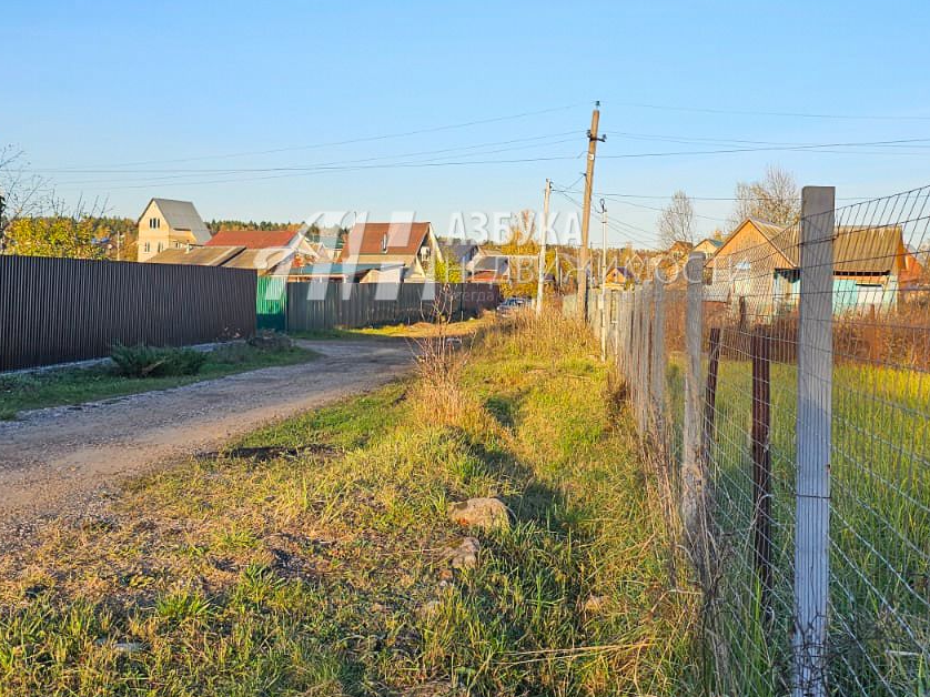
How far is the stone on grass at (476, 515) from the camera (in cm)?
617.6
